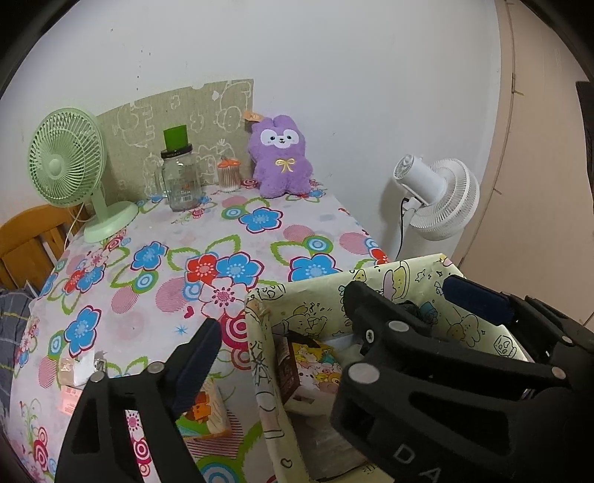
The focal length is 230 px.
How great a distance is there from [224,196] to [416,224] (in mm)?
565

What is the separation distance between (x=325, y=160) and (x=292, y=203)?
24.7 centimetres

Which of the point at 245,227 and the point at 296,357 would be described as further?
the point at 245,227

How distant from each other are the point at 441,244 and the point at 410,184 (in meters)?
0.671

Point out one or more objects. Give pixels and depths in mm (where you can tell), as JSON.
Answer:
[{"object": "purple plush bunny", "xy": [280, 158], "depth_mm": 468}, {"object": "white floor fan", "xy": [442, 197], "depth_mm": 569}, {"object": "small swab jar", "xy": [228, 175], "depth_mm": 499}, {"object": "green desk fan", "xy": [71, 167]}, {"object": "wooden chair", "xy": [30, 238]}]

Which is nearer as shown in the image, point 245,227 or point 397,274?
point 397,274

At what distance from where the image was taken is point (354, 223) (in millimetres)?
425

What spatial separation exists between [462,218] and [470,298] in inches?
21.39

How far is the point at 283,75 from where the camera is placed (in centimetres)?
44.0

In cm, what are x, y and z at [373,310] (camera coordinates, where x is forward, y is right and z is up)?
(8.7, 3.0, -2.0)

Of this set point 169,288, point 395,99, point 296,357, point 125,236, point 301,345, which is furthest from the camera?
point 395,99

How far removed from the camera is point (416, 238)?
3.248 feet

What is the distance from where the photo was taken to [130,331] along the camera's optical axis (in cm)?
22.3

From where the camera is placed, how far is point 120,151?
0.418 metres

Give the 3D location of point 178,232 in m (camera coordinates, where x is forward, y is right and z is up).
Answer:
(0.391, -0.232, 0.053)

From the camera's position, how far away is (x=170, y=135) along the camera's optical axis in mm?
358

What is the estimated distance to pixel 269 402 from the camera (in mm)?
100

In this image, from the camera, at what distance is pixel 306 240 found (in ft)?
1.230
